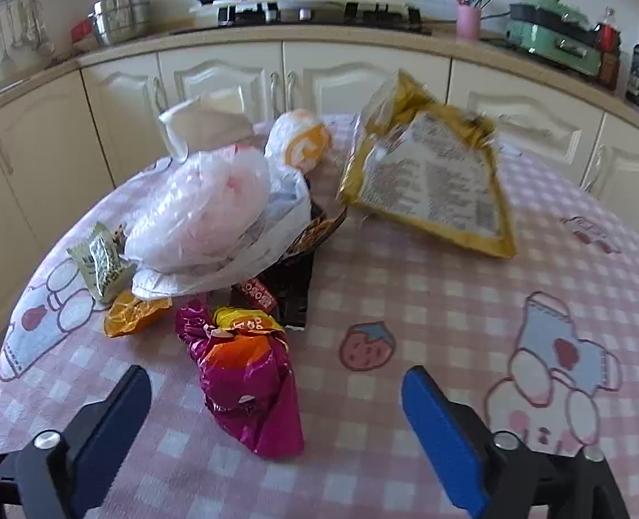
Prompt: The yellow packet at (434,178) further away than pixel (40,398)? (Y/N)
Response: Y.

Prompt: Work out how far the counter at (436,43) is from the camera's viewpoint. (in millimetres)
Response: Approximately 644 mm.

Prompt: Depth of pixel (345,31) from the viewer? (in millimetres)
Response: Approximately 689 mm.

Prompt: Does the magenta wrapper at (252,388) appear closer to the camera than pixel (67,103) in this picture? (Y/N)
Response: Y.

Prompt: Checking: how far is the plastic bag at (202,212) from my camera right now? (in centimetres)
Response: Approximately 13.8 cm.

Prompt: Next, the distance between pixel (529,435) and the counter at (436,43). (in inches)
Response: Approximately 30.8 in.

